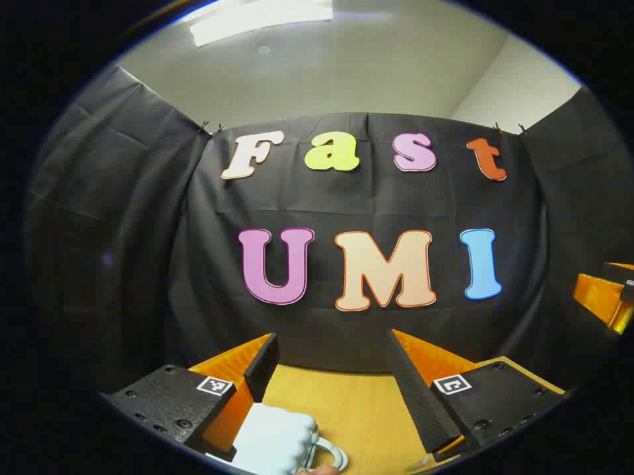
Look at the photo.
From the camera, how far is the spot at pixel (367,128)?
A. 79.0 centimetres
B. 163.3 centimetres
A
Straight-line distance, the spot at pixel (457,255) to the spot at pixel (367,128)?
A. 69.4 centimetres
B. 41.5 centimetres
A
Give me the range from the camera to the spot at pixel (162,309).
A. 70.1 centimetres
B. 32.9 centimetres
A
